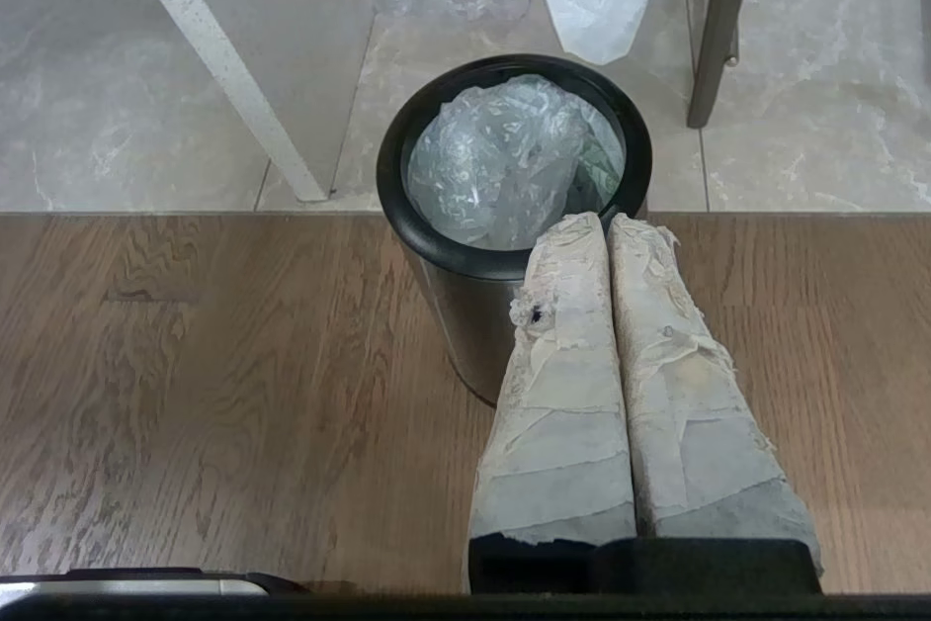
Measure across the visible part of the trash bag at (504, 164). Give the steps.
True span ≈ 17.1 cm
Opposite edges: (419, 210), (601, 113)
Span in pixels = √((601 − 419)² + (210 − 113)²) = 206 px
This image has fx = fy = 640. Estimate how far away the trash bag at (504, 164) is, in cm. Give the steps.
Distance = focal length × true span ÷ span in pixels = 640 × 17.1 ÷ 206 = 53.1 cm
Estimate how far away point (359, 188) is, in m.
0.890
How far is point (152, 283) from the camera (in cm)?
83.5
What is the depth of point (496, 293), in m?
0.445
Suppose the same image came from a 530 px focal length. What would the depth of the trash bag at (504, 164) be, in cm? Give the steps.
Distance = focal length × true span ÷ span in pixels = 530 × 17.1 ÷ 206 = 44.0 cm
